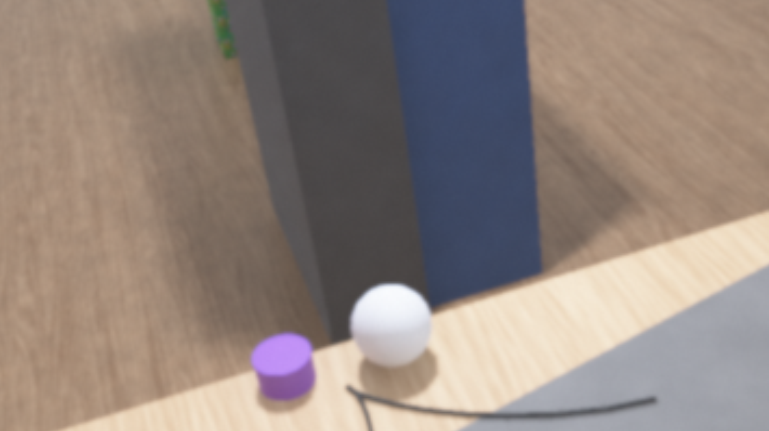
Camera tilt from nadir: 56°
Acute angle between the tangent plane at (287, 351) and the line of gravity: 90°
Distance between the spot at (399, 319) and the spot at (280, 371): 11.8 centimeters
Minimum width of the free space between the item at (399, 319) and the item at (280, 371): 4.0 centimeters
